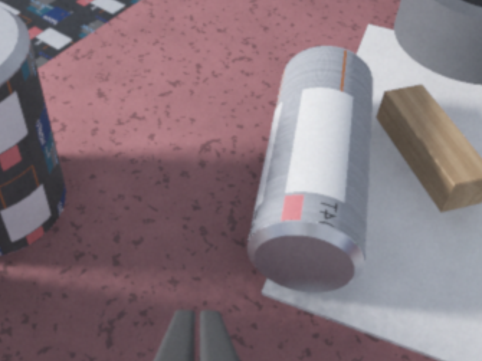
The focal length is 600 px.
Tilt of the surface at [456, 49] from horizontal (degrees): 90°
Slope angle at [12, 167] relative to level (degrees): 90°
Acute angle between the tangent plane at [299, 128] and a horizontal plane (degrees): 27°
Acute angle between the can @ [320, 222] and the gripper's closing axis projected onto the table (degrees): 78°
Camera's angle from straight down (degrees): 40°
